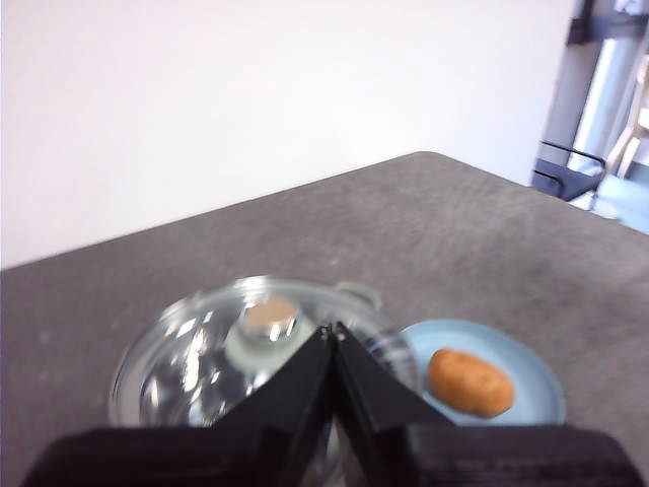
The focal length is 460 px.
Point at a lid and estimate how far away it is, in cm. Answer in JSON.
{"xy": [256, 317], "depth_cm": 35.0}
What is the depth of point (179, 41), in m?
0.740
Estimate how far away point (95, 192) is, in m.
0.755
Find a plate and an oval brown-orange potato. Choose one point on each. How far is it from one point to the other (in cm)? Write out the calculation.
Plate: pixel (539, 405), depth ≈ 51.9 cm
Oval brown-orange potato: pixel (464, 380), depth ≈ 49.0 cm
Offset across the image ≈ 9.9 cm
Depth offset = 51.9 - 49.0 = 2.9 cm
Total distance = √(offset across the image² + depth offset²) = √(9.9² + 2.9²) = 10.3 cm
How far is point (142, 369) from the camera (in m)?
0.380
